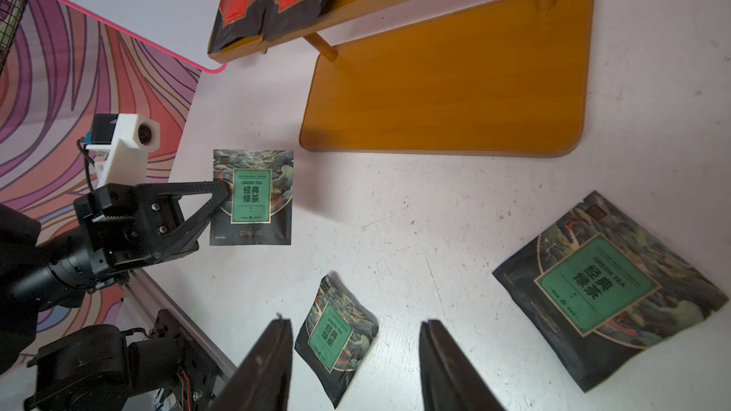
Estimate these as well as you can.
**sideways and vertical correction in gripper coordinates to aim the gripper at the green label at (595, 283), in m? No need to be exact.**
right: 0.15 m, down: 0.04 m

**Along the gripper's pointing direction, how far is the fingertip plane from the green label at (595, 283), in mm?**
67 mm

